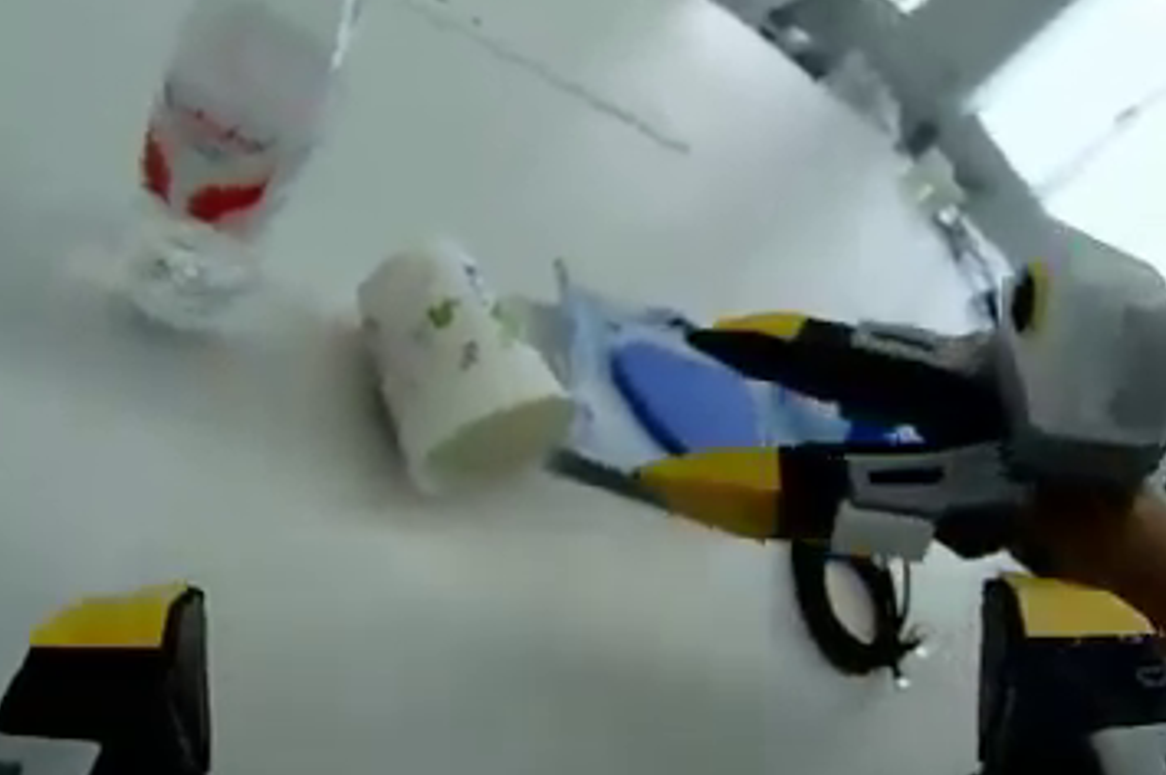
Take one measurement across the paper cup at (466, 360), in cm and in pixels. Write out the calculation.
True size ≈ 5.4 cm
Opposite edges: (383, 388), (523, 341)
Size in the image = √((523 − 383)² + (388 − 341)²) = 148 px
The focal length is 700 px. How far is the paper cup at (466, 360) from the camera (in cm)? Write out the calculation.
Distance = focal length × true size / size in the image = 700 × 5.4 / 148 = 25.5 cm
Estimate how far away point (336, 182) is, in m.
0.33
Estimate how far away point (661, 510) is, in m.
0.34
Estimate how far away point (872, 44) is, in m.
2.25
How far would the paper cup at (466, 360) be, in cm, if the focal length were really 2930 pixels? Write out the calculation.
Distance = focal length × true size / size in the image = 2930 × 5.4 / 148 = 106.9 cm
